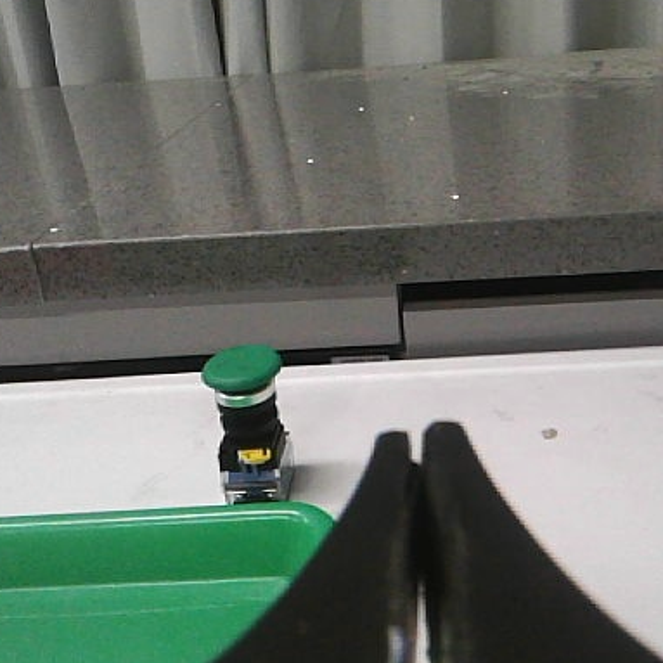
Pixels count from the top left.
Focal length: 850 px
gripper opening for the green button @ (x=241, y=369) ... 4 centimetres
measured depth of the green button @ (x=241, y=369) ... 41 centimetres
